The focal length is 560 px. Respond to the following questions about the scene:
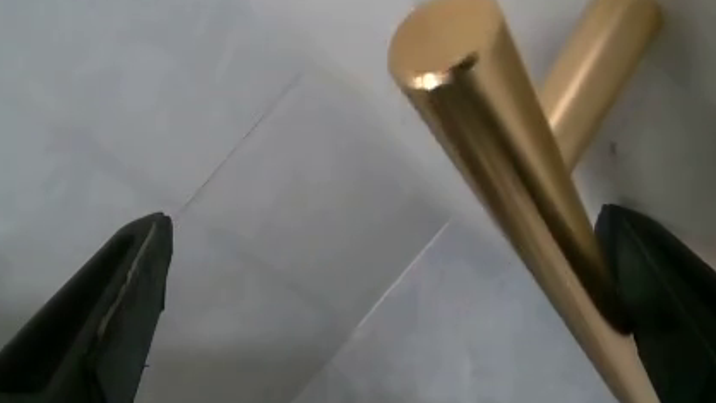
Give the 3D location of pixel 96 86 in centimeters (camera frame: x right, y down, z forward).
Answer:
(-23.7, -10.3, 50.6)

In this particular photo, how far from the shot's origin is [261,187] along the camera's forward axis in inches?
25.84

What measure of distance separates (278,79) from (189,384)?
0.427 metres

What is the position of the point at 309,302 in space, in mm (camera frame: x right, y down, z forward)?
(-71, 146, 798)

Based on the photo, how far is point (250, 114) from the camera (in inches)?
23.77

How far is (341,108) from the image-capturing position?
26.18 inches

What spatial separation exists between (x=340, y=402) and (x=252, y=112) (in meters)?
0.474

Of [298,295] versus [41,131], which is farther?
[298,295]

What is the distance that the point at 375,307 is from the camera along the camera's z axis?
885mm

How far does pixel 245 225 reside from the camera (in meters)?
0.670

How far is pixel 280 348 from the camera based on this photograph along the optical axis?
81.2cm

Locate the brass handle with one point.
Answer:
[485,122]

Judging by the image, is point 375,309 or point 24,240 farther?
point 375,309

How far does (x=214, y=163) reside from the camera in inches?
23.94

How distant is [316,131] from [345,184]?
0.309 feet

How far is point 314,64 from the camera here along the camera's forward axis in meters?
0.617

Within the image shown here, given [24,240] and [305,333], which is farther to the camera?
[305,333]

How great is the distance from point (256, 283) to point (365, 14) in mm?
444
